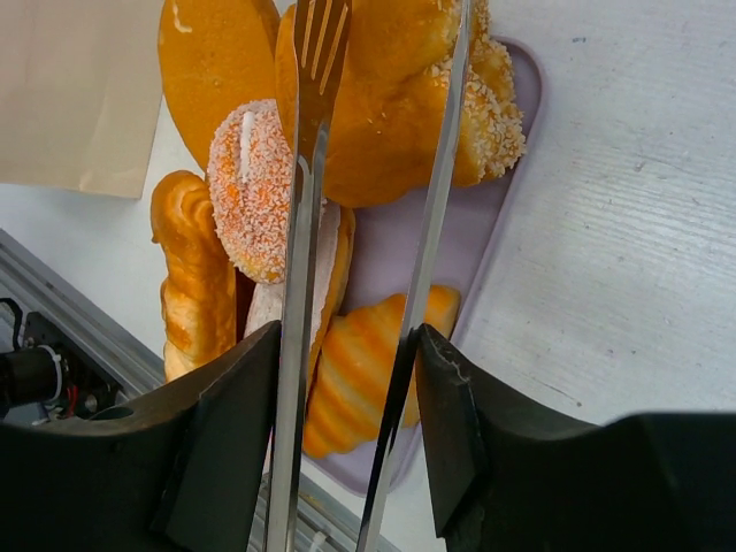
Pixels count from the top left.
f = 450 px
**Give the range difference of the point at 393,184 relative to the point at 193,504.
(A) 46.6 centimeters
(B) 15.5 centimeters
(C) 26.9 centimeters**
B

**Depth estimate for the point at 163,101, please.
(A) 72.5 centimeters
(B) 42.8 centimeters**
B

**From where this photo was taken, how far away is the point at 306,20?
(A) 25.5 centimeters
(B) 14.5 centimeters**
B

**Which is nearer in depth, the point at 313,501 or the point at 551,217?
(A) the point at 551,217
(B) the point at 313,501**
A

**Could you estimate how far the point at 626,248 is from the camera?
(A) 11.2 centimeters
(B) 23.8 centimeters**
B

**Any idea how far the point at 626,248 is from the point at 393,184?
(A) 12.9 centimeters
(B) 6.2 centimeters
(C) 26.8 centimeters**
A

